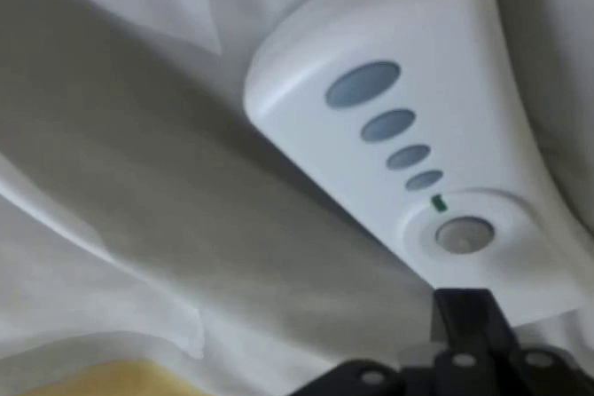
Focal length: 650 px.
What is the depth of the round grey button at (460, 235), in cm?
16.8
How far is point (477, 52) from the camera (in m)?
0.14
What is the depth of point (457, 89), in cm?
14.0
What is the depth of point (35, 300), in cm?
17.6
